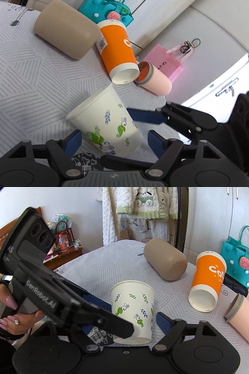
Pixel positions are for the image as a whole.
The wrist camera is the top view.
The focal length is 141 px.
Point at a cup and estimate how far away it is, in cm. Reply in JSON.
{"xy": [106, 126], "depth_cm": 13.8}
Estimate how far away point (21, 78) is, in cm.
15.5
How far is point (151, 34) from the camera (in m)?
1.104
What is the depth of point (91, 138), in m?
0.146
